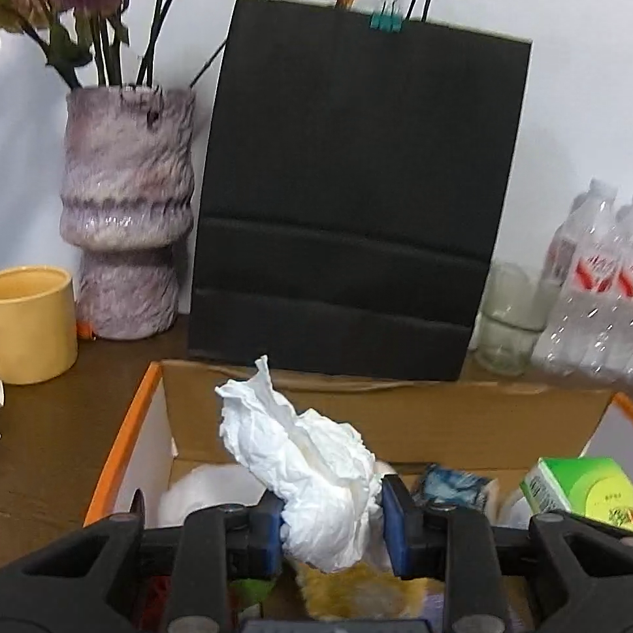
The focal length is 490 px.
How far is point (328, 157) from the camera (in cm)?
38.0
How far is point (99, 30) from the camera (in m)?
0.296
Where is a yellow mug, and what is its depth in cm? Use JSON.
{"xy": [22, 316], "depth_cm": 33.1}
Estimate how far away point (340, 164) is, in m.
0.383
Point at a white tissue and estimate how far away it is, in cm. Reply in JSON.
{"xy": [313, 460], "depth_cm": 13.0}
